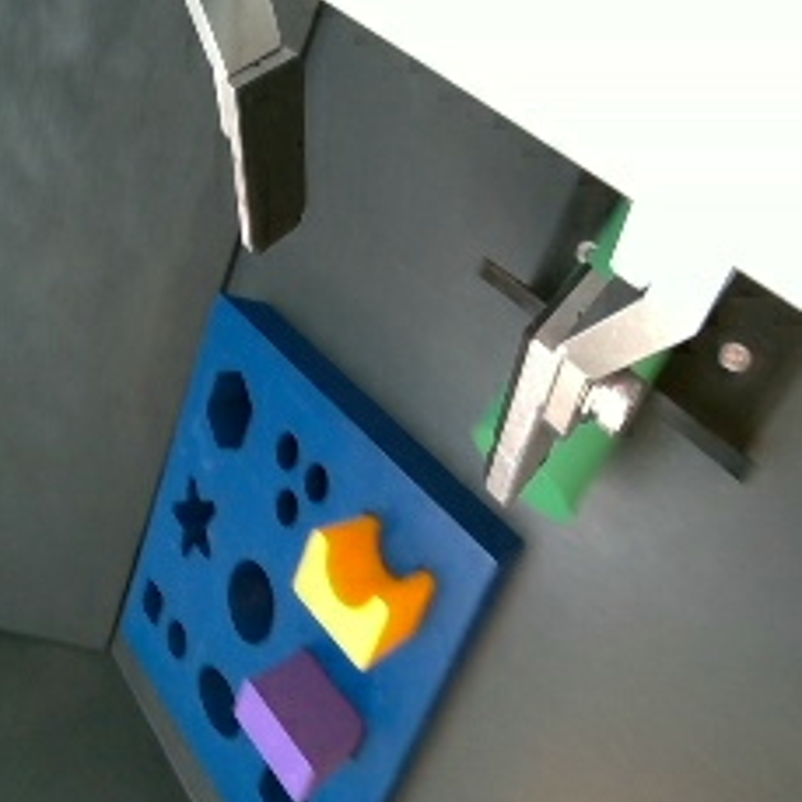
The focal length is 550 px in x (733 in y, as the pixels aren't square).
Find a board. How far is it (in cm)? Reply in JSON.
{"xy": [257, 516], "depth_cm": 36.0}
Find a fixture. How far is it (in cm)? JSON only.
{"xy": [719, 383], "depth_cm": 25.3}
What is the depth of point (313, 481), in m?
0.345
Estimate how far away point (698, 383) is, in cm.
25.8
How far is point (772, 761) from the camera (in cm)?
25.2
